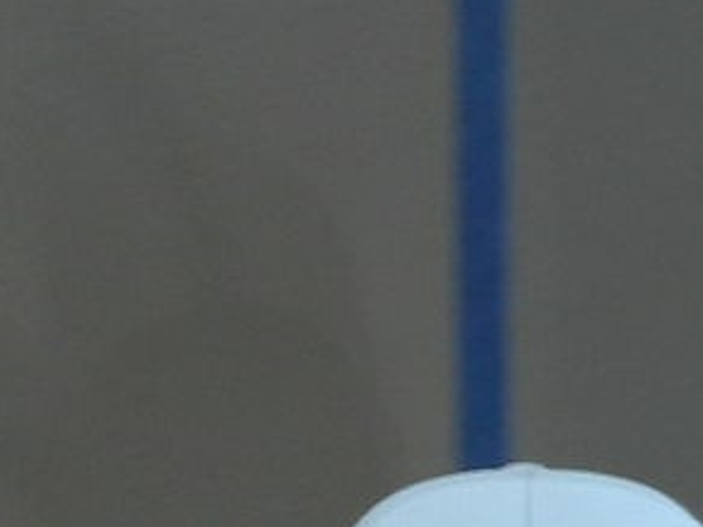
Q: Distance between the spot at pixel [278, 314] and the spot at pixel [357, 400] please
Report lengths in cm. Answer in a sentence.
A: The Euclidean distance from the spot at pixel [278, 314] to the spot at pixel [357, 400] measures 2.3 cm.
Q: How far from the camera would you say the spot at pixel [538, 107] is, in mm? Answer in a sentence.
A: Along the camera's viewing axis, the spot at pixel [538, 107] is 220 mm out.
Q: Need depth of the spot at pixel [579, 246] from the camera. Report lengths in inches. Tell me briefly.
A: The depth of the spot at pixel [579, 246] is 8.7 in.
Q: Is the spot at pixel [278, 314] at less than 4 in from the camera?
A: no
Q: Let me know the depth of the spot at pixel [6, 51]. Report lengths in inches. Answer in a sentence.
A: The distance between the lens and the spot at pixel [6, 51] is 8.4 in.
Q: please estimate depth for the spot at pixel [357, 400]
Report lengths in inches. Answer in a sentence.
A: The z-distance from the camera to the spot at pixel [357, 400] is 8.6 in.
